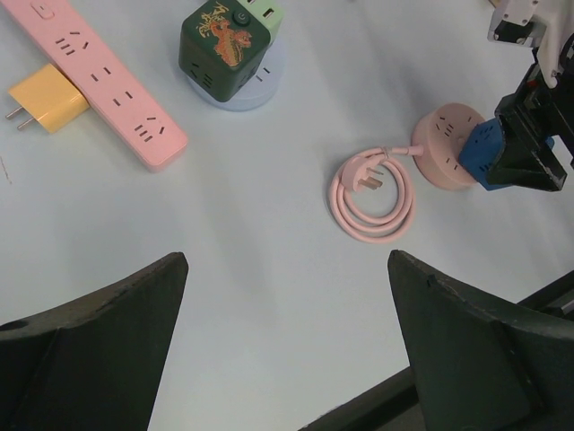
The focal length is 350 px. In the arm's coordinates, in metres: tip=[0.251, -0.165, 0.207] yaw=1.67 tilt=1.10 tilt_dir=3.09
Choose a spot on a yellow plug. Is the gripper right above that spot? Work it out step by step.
Yellow plug: at (45, 94)
Going straight down, the gripper lands at: (231, 275)
Error right in the picture ≈ -0.163 m
Error up in the picture ≈ 0.146 m
Picture right, in the arm's axes = (cos(yaw), sin(yaw)) = (cos(1.67), sin(1.67)) = (-0.099, 0.995)
Picture up, in the arm's axes = (-sin(yaw), cos(yaw)) = (-0.995, -0.099)
Move = error right × picture right + error up × picture up = -0.163 × (-0.099, 0.995) + 0.146 × (-0.995, -0.099) = (-0.129, -0.177) m
New position = tip + move = (0.251, -0.165) + (-0.129, -0.177) = (0.122, -0.342) m
Distance to move = √((-0.129)² + (-0.177)²) = 0.219 m
Lined up (within 0.02 m)? 0.219 ≥ 0.02, so no
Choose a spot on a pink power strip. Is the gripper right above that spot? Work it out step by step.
Pink power strip: at (56, 27)
Going straight down, the gripper lands at: (231, 275)
Error right in the picture ≈ -0.159 m
Error up in the picture ≈ 0.207 m
Picture right, in the arm's axes = (cos(yaw), sin(yaw)) = (cos(1.67), sin(1.67)) = (-0.099, 0.995)
Picture up, in the arm's axes = (-sin(yaw), cos(yaw)) = (-0.995, -0.099)
Move = error right × picture right + error up × picture up = -0.159 × (-0.099, 0.995) + 0.207 × (-0.995, -0.099) = (-0.190, -0.179) m
New position = tip + move = (0.251, -0.165) + (-0.190, -0.179) = (0.061, -0.344) m
Distance to move = √((-0.190)² + (-0.179)²) = 0.261 m
Lined up (within 0.02 m)? 0.261 ≥ 0.02, so no
